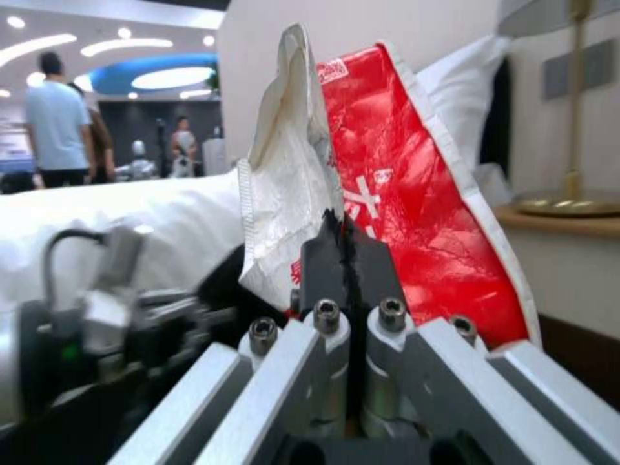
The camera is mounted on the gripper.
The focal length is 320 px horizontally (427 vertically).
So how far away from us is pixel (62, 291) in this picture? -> Close to 17 inches.
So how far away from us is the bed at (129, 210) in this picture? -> Close to 20 inches.
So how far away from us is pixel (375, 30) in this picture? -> Close to 62 inches.
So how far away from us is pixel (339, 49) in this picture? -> Close to 72 inches.
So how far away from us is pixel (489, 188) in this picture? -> Close to 41 inches.
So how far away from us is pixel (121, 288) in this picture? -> Close to 10 inches.
